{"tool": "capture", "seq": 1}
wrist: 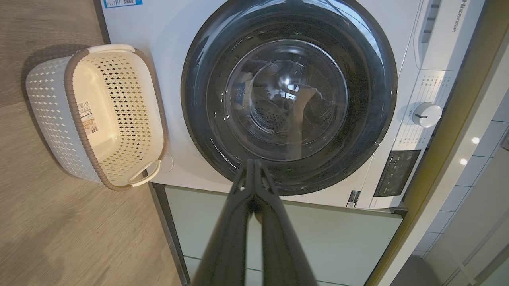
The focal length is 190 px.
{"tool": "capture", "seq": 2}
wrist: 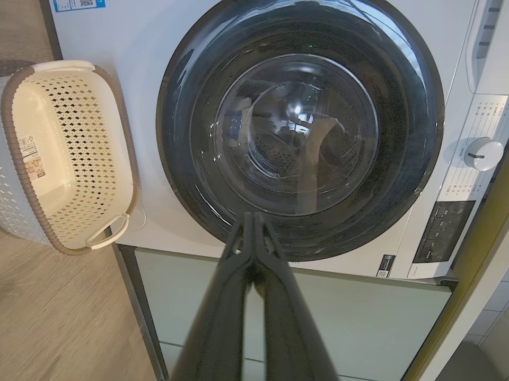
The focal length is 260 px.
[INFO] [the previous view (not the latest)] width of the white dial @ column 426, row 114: 6 centimetres
